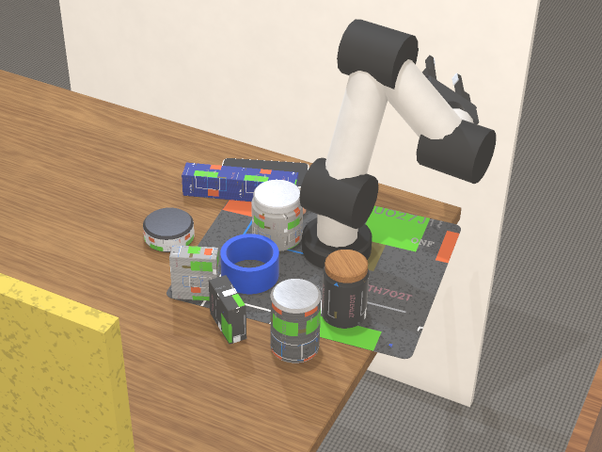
> Looking at this photo, what's the depth of point column 237, row 315 (m)? No need to be exact. Return JSON.
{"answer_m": 1.6}
> Looking at this photo, what's the depth of point column 228, row 438 (m)? No need to be exact. Return JSON.
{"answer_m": 1.5}
> Looking at this photo, what's the depth of the can at column 167, row 229 (m)? No need to be exact. Return JSON.
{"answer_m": 1.8}
> Looking at this photo, what's the depth of the box at column 228, row 181 (m)? No need to be exact. Return JSON.
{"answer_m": 1.9}
> Looking at this photo, what's the depth of point column 420, row 54 (m)? No need to be exact. Return JSON.
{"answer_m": 2.2}
> Looking at this photo, what's the depth of point column 329, row 234 (m)? No need to be exact. Return JSON.
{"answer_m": 1.8}
> Calculate the distance from point column 420, row 54 to the can at column 167, row 229. Report lengths in m. No need to be exact. Return JSON.
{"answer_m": 0.7}
> Depth of point column 251, row 40 from the viewer (m)? No need to be exact. Return JSON.
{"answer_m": 2.3}
